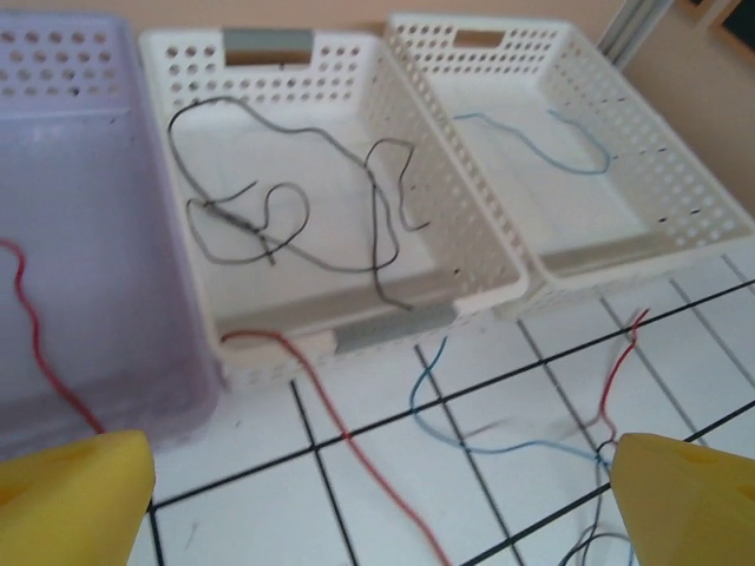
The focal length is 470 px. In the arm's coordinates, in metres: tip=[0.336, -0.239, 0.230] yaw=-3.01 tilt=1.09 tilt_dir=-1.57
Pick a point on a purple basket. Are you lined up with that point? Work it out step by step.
Purple basket: at (87, 206)
Spot straight below the gripper: (280, 556)
Error right in the picture: about -0.176 m
Error up in the picture: about 0.226 m
Picture right, in the arm's axes = (cos(yaw), sin(yaw)) = (cos(-3.01), sin(-3.01)) = (-0.991, -0.131)
Picture up, in the arm's axes = (-sin(yaw), cos(yaw)) = (0.131, -0.991)
Move = error right * picture right + error up * picture up = -0.176 * (-0.991, -0.131) + 0.226 * (0.131, -0.991) = (0.204, -0.201) m
New position = tip + move = (0.336, -0.239) + (0.204, -0.201) = (0.540, -0.440) m
Distance to move = sqrt(0.204^2 + (-0.201)^2) = 0.286 m
Lined up (within 0.02 m)? 0.286 >= 0.02, so no
